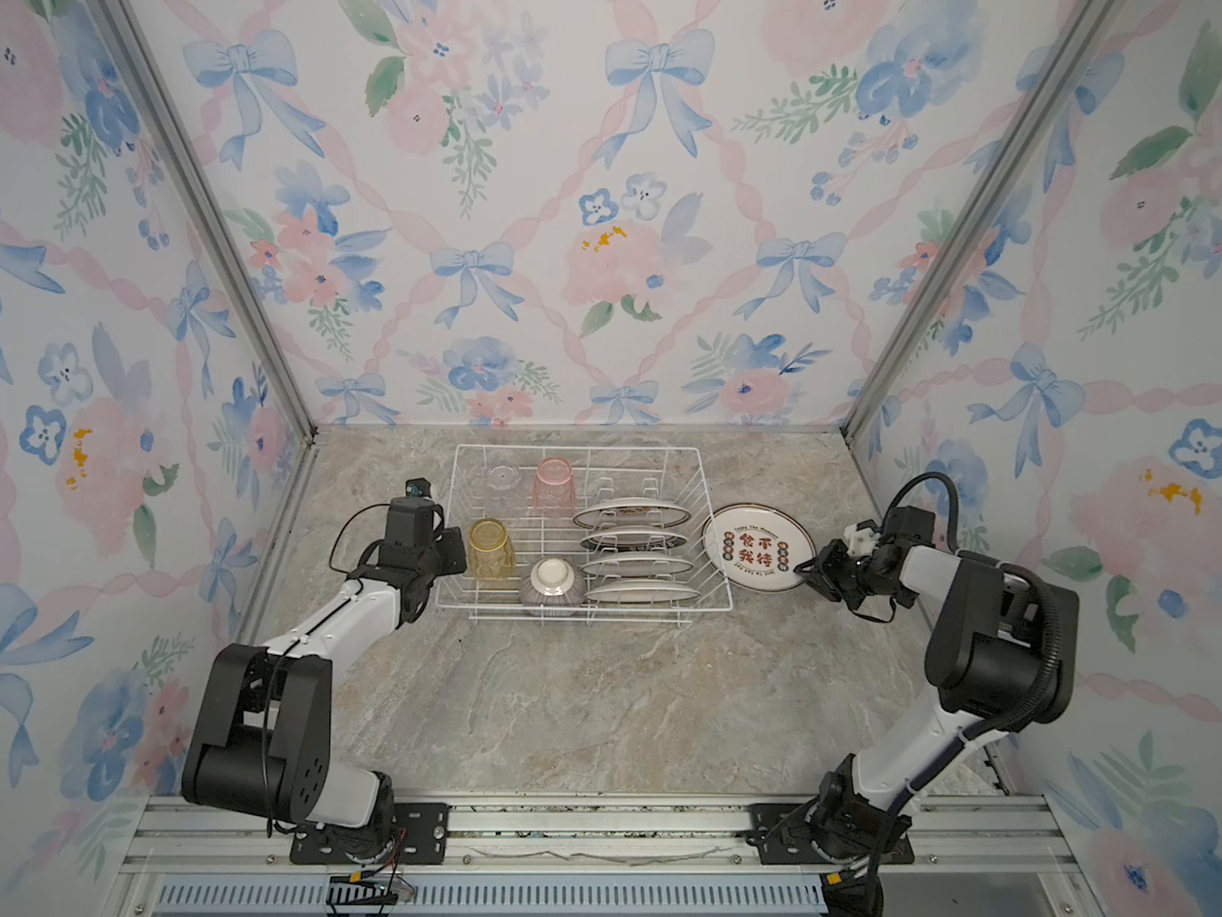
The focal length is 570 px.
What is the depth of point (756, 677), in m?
0.893
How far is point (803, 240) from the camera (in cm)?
95.5
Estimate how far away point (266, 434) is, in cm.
112.9
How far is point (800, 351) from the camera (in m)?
1.121
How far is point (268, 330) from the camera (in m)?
1.057
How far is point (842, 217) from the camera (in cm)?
91.9
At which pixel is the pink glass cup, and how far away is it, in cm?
(560, 493), 101.8 cm
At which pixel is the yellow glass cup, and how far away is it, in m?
(492, 557), 0.925 m
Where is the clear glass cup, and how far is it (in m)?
(507, 472), 1.018 m
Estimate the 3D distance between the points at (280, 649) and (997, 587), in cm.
64.2
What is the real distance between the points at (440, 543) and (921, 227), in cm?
92.3
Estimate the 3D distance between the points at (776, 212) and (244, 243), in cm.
87.2
